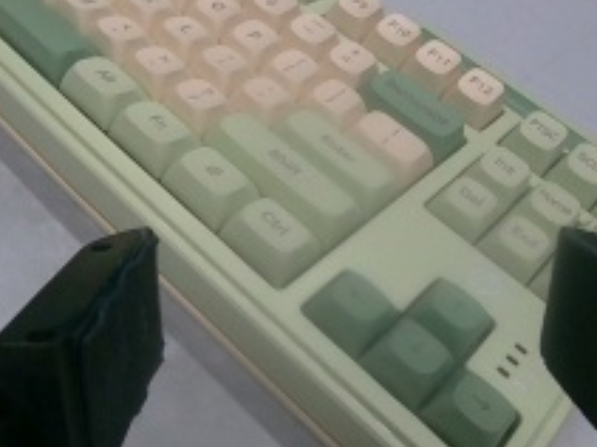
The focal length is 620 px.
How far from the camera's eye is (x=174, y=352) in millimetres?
162

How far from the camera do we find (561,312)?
0.306 feet

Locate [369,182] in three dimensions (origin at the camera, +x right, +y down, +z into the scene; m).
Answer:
(0.021, -0.012, 0.180)

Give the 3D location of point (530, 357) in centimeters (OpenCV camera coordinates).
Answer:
(6.1, 3.6, 16.0)

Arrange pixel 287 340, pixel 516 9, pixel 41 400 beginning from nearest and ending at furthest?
1. pixel 41 400
2. pixel 287 340
3. pixel 516 9

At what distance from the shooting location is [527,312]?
6.68 inches

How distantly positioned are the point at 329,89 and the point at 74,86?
7.9 centimetres

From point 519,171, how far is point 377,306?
0.08 m

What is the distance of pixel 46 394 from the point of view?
6.8cm

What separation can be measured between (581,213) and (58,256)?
16.0 centimetres

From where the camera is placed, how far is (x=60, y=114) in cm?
18.0

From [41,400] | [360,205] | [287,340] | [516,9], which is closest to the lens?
[41,400]

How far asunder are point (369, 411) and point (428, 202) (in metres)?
0.07

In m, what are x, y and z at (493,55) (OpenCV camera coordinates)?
(0.102, -0.087, 0.322)

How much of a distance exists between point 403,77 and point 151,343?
0.15m

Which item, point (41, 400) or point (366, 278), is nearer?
point (41, 400)

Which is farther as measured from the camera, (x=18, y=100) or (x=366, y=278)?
(x=18, y=100)

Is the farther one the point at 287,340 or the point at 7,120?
the point at 7,120

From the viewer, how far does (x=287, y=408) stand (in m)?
0.16

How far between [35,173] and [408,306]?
119mm

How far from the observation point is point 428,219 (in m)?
0.18

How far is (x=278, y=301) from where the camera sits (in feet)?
0.51

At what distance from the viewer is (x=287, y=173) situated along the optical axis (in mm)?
174
